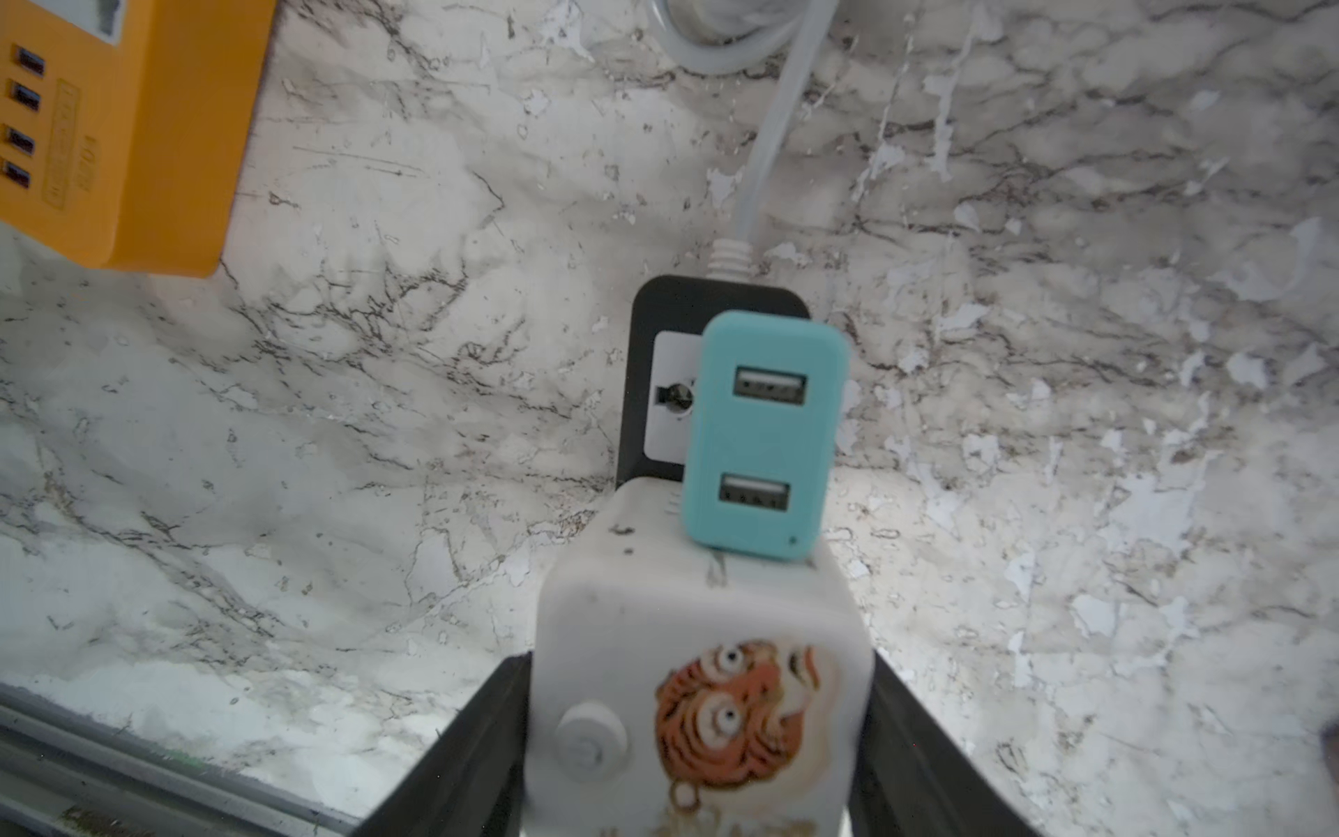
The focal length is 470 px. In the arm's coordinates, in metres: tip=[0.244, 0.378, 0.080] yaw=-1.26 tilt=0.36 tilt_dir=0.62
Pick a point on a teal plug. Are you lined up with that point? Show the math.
Teal plug: at (774, 361)
Spot straight below the gripper: (676, 682)
Gap right in the image ≈ 0.016 m
Gap up in the image ≈ 0.061 m
Image right, in the arm's axes = (cos(yaw), sin(yaw)) = (cos(-1.26), sin(-1.26)) = (0.306, -0.952)
Image up, in the arm's axes = (-sin(yaw), cos(yaw)) = (0.952, 0.306)
Move = gap right × image right + gap up × image up = 0.016 × (0.306, -0.952) + 0.061 × (0.952, 0.306) = (0.063, 0.003) m
New position = tip + move = (0.244, 0.378) + (0.063, 0.003) = (0.307, 0.381) m
Length of the move = √(0.063² + 0.003²) = 0.063 m
Lined up (within 0.02 m)? 0.063 ≥ 0.02, so no
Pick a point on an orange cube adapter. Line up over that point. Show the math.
Orange cube adapter: at (132, 79)
Spot straight below the gripper: (676, 682)
Gap right in the image ≈ -0.160 m
Gap up in the image ≈ 0.132 m
Image right, in the arm's axes = (cos(yaw), sin(yaw)) = (cos(-1.26), sin(-1.26)) = (0.306, -0.952)
Image up, in the arm's axes = (-sin(yaw), cos(yaw)) = (0.952, 0.306)
Move = gap right × image right + gap up × image up = -0.160 × (0.306, -0.952) + 0.132 × (0.952, 0.306) = (0.077, 0.193) m
New position = tip + move = (0.244, 0.378) + (0.077, 0.193) = (0.321, 0.571) m
Length of the move = √(0.077² + 0.193²) = 0.208 m
Lined up before the move (within 0.02 m)? 0.208 ≥ 0.02, so no
